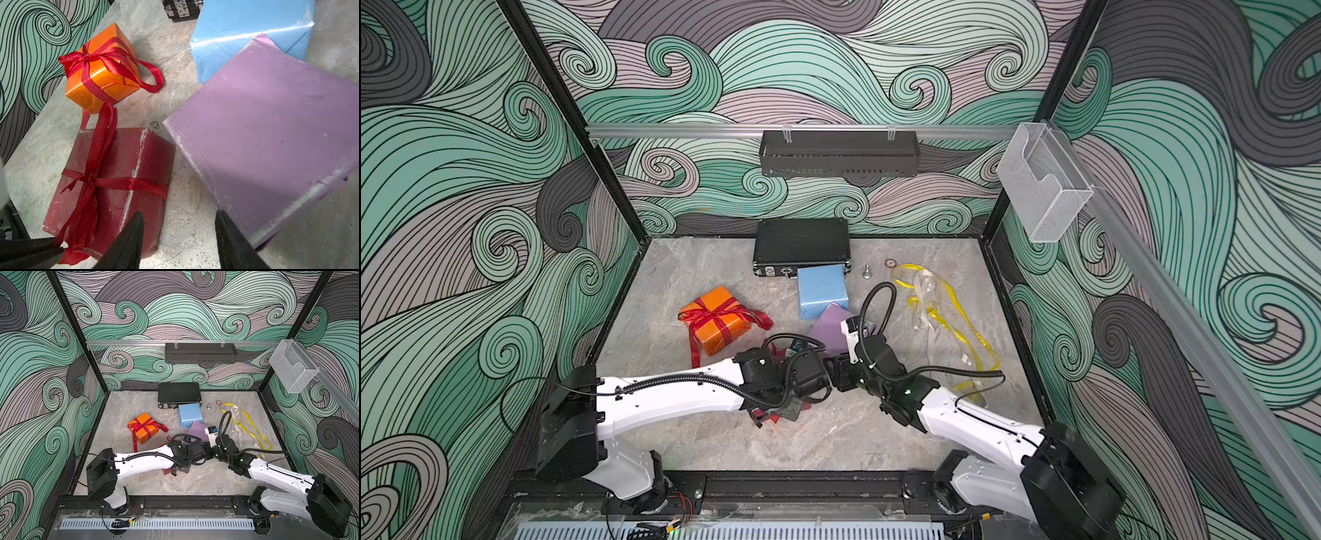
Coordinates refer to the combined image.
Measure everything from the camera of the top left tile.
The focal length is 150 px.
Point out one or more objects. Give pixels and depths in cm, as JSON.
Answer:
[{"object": "red box", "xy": [142, 158], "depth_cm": 17.3}, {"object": "lilac box", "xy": [282, 139], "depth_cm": 12.1}]

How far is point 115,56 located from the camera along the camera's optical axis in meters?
0.270

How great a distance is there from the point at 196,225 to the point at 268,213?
108 millimetres

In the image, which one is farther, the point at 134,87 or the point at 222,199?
the point at 134,87

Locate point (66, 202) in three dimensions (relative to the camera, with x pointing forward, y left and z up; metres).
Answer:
(0.187, 0.142, -0.079)

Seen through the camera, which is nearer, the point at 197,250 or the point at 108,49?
the point at 197,250

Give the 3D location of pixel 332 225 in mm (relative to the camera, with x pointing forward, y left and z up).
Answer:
(150, -147, -82)

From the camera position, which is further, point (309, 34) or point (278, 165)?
point (309, 34)

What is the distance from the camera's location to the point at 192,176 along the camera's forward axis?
215 millimetres

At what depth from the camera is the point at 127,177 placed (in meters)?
0.164

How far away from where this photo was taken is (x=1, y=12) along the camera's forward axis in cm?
42.6

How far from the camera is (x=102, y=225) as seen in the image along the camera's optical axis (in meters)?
0.157

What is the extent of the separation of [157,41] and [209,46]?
237 mm

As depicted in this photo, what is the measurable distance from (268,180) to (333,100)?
0.077 m

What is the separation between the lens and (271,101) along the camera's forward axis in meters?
0.135

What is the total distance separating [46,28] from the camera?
512 millimetres

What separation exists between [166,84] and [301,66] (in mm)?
226

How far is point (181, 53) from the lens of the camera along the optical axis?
12.95 inches
